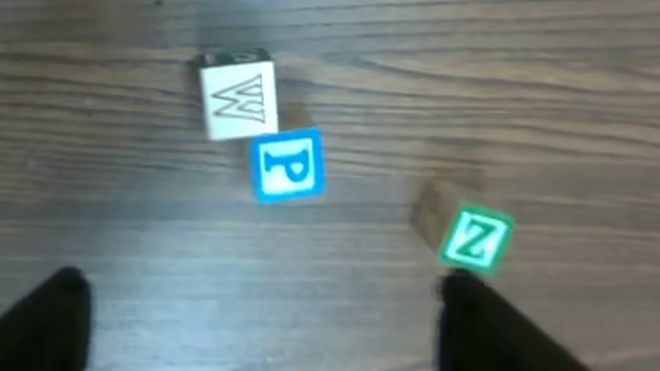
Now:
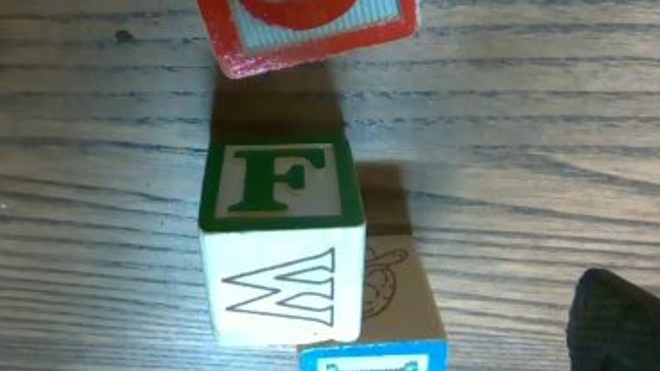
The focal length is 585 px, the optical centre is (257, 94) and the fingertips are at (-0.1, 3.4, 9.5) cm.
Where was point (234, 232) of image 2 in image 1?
[216, 67]
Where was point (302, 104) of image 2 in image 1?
[241, 33]
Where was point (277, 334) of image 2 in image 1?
[239, 131]
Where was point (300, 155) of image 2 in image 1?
[244, 51]
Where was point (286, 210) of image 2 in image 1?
[238, 61]
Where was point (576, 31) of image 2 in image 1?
out of view
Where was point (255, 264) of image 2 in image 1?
[226, 85]
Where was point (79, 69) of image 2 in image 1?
[134, 19]
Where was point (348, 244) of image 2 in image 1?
[267, 71]
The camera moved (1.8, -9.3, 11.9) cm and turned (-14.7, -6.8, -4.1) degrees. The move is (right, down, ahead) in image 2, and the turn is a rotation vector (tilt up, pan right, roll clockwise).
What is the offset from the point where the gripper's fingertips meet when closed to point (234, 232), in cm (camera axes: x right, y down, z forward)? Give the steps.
Same point in image 1: (216, 67)
Lens distortion: small
With the camera's turn undone = (216, 67) rotated by (14.7, 6.8, 4.1) degrees = (293, -89)
Parallax in y = -89 − 232 = -321 px
Pixels from centre = -89 − 94 = -183 px
Depth = (focal length × move down − pixels from centre × move ahead) / parallax = (585 × (-9.3) − (-183) × 11.9) / (-321) = (-5440.5 − (-2177.7)) / (-321) = -3262.8 / (-321) = 10.2 cm
Right of the camera = (x − centre x) × depth / focal length = (234 − 257) × 10.2 / 585 = -0.4 cm
Down from the camera = (y − centre y) × depth / focal length = (232 − 94) × 10.2 / 585 = 2.4 cm
From the fingertips = (right, down, depth) − fingertips = (-0.4, 2.4, 10.2) − (-0.1, 3.4, 9.5) = (-0.3, -1.0, 0.7) cm
Is that point where the fingertips would close? maybe
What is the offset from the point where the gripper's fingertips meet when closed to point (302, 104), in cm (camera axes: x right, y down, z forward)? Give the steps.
Same point in image 1: (241, 33)
Lens distortion: small
With the camera's turn undone = (241, 33) rotated by (14.7, 6.8, 4.1) degrees = (322, -126)
Parallax in y = -126 − 104 = -230 px
Pixels from centre = -126 − 94 = -220 px
Depth = (focal length × move down − pixels from centre × move ahead) / parallax = (585 × (-9.3) − (-220) × 11.9) / (-230) = (-5440.5 − (-2618)) / (-230) = -2822.5 / (-230) = 12.3 cm
Right of the camera = (x − centre x) × depth / focal length = (302 − 257) × 12.3 / 585 = 0.9 cm
Down from the camera = (y − centre y) × depth / focal length = (104 − 94) × 12.3 / 585 = 0.2 cm
From the fingertips = (right, down, depth) − fingertips = (0.9, 0.2, 12.3) − (-0.1, 3.4, 9.5) = (1.0, -3.2, 2.8) cm
Is that point where the fingertips would close? no
